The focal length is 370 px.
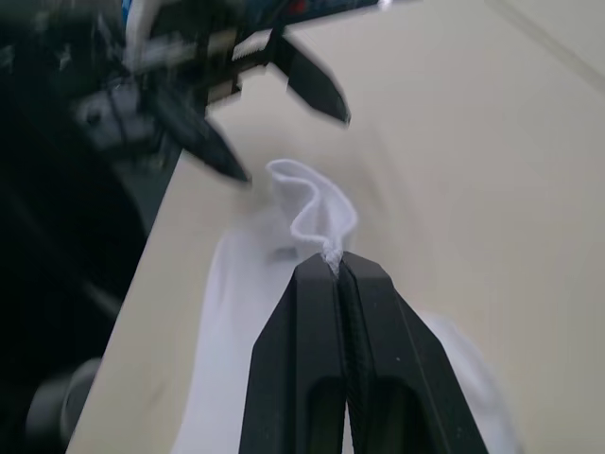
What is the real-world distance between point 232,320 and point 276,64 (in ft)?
0.552

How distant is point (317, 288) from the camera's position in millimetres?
75

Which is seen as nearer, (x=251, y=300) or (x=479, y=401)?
(x=479, y=401)

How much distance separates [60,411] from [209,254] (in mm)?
192

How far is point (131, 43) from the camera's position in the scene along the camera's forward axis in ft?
0.602

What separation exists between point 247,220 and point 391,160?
123mm

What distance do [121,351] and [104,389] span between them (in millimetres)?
23

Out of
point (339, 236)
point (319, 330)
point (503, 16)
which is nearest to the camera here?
point (319, 330)

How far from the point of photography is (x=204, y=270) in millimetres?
257

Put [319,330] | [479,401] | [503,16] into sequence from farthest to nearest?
[503,16] → [479,401] → [319,330]

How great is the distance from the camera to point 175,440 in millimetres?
184

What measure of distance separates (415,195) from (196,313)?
0.555 ft

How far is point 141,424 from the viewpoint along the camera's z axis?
0.193 m

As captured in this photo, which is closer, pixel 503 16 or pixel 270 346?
pixel 270 346

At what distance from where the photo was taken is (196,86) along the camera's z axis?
0.681ft

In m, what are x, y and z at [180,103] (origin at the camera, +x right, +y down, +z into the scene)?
(-0.061, -0.061, 0.184)

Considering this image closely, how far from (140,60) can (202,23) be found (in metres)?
0.039

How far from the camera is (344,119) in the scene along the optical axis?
235mm

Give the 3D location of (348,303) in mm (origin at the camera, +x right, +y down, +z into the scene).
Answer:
(9, 15, 74)

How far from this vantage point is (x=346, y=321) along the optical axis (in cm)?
7.3

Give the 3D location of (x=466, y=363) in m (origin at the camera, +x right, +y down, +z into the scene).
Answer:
(0.080, 0.067, 0.178)

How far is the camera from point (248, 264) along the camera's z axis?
251mm

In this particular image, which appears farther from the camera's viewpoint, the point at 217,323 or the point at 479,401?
the point at 217,323
